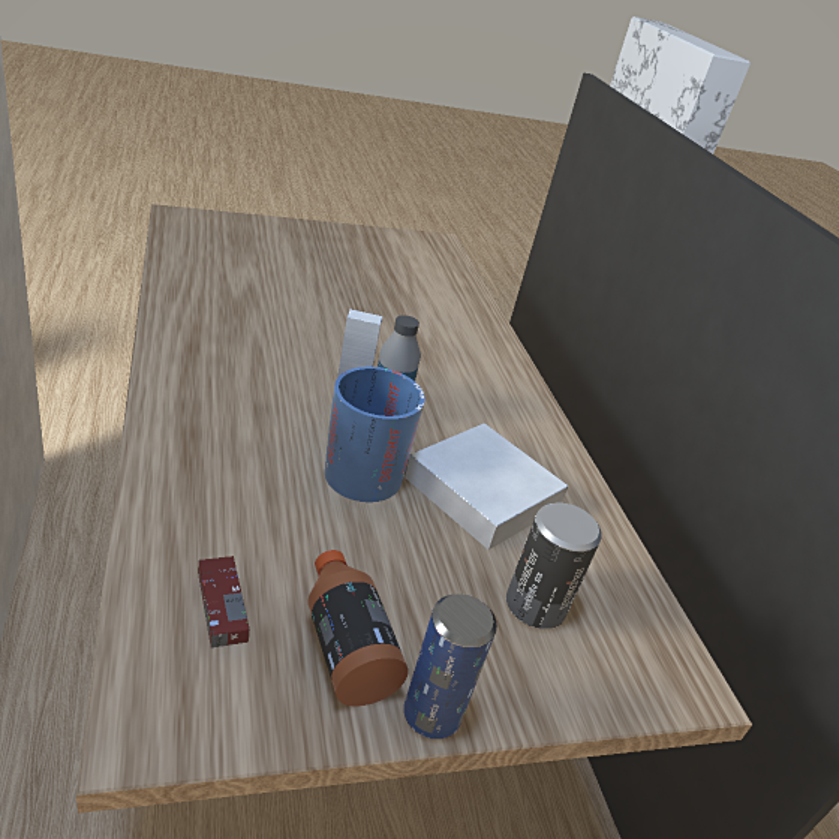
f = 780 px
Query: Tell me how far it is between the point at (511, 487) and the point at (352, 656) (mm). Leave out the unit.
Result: 332
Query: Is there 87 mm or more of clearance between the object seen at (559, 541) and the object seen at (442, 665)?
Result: Yes
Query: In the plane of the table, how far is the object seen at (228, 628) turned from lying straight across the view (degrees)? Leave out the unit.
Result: 70
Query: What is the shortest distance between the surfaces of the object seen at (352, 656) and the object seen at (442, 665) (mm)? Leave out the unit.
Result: 5
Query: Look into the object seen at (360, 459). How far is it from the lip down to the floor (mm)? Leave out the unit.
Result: 122
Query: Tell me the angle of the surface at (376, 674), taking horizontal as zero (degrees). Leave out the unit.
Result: 90
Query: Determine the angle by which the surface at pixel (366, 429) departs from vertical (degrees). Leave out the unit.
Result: 1
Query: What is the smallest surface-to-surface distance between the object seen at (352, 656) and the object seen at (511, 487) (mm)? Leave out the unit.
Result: 171
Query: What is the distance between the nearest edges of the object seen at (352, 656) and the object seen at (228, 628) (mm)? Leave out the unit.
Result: 57
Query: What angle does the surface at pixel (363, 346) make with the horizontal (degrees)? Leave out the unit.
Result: 90
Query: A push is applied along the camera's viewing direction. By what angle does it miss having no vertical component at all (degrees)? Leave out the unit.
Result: 35
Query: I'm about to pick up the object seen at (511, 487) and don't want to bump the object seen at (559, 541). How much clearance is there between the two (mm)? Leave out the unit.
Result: 54
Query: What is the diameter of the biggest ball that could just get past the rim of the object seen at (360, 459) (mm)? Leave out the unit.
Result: 93
